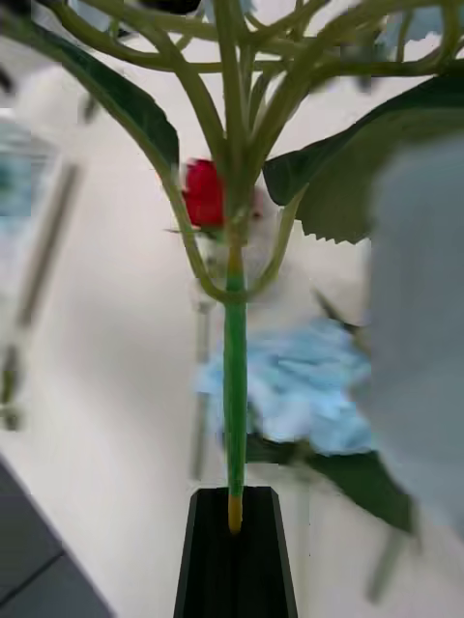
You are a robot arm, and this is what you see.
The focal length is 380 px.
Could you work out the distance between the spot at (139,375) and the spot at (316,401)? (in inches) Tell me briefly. About 11.0 in.
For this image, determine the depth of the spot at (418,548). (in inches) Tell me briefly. Looks like 9.9 in.
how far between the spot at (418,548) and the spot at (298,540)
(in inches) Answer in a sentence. I get 3.6 in.
